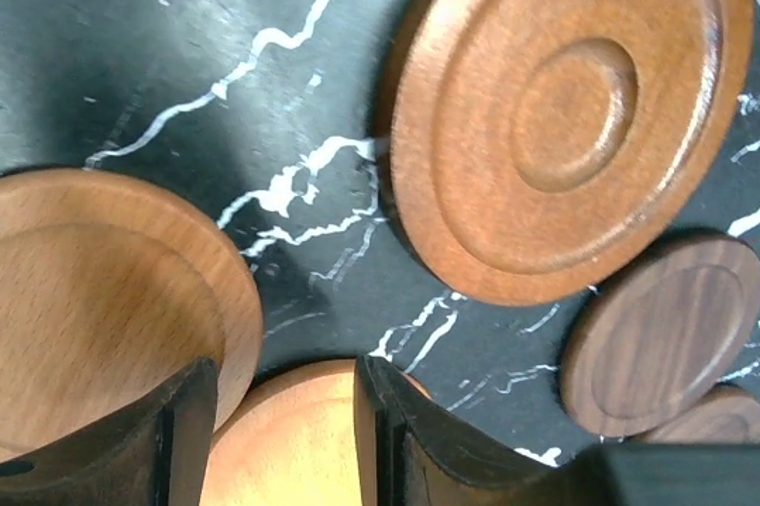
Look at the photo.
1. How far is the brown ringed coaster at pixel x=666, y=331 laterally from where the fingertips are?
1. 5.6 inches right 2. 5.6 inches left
1.
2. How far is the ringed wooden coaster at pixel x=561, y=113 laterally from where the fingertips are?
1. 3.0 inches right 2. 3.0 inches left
1.
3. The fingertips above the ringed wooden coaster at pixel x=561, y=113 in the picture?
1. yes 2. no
2.
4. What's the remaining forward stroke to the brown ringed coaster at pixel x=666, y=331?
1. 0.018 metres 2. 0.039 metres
2.
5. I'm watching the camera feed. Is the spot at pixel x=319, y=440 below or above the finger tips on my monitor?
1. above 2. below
2.
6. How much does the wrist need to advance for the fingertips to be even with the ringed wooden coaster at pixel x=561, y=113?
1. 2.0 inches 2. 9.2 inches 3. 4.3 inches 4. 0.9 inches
1.
